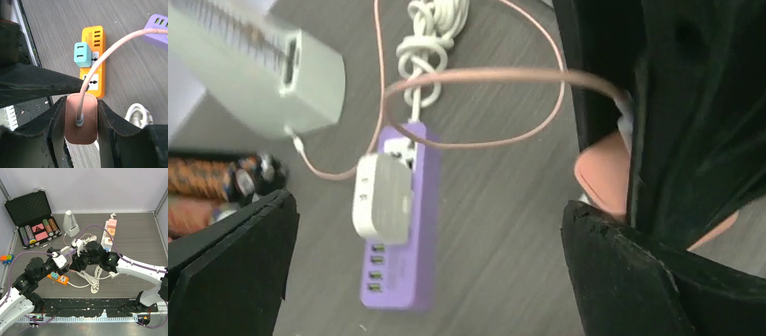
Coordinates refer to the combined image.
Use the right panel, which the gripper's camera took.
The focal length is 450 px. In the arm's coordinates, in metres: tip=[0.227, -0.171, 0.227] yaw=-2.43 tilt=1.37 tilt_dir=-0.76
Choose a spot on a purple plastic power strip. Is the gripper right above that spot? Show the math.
Purple plastic power strip: at (399, 268)
Where the gripper would land: (555, 300)
Error right in the picture ≈ -0.112 m
Error up in the picture ≈ 0.026 m
Picture right, in the arm's axes = (cos(yaw), sin(yaw)) = (cos(-2.43), sin(-2.43)) = (-0.757, -0.653)
Picture up, in the arm's axes = (-sin(yaw), cos(yaw)) = (0.653, -0.757)
Move = error right * picture right + error up * picture up = -0.112 * (-0.757, -0.653) + 0.026 * (0.653, -0.757) = (0.102, 0.053) m
New position = tip + move = (0.227, -0.171) + (0.102, 0.053) = (0.329, -0.118) m
Distance to move = sqrt(0.102^2 + 0.053^2) = 0.115 m
Lined up (within 0.02 m)? 0.115 >= 0.02, so no
